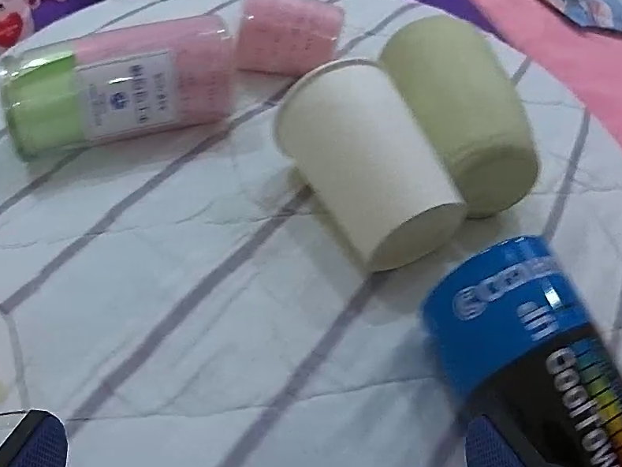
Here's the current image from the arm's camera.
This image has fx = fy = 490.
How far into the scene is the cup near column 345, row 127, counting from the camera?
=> around 21.0 centimetres
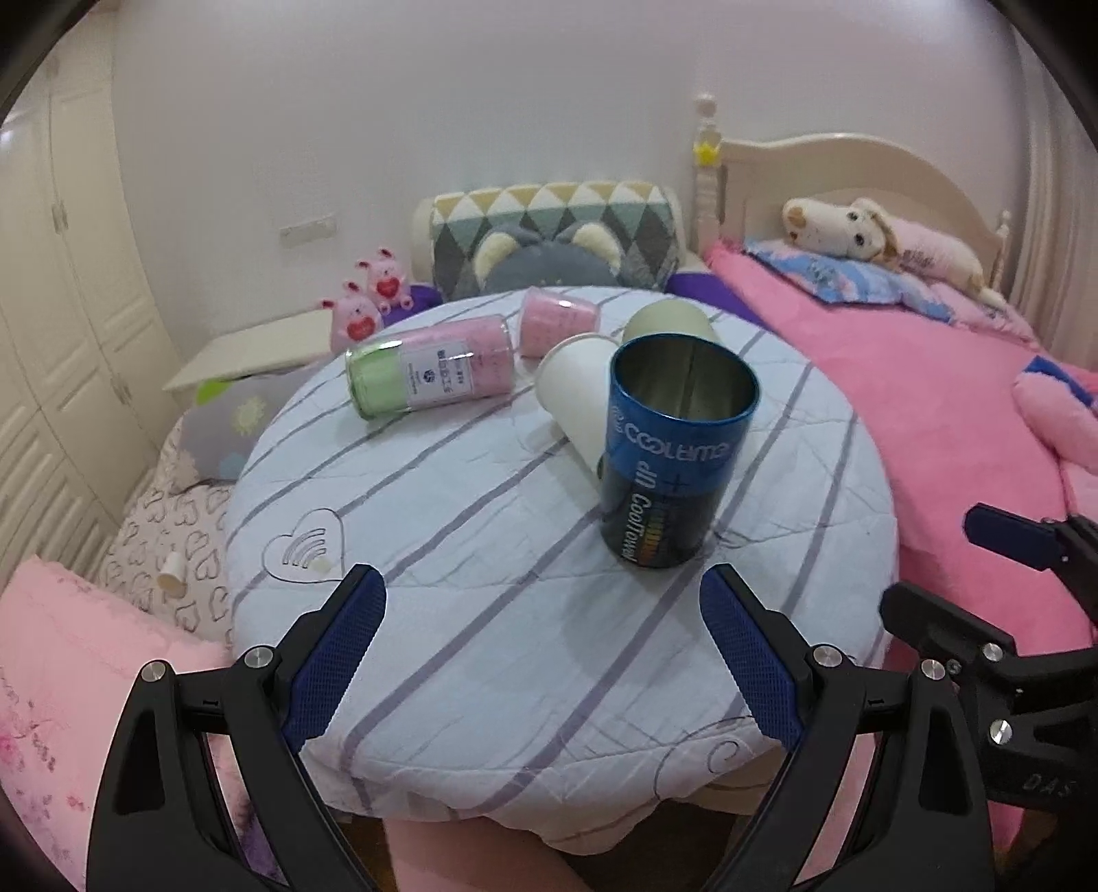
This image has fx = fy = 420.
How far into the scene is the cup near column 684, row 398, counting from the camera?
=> around 20.3 centimetres
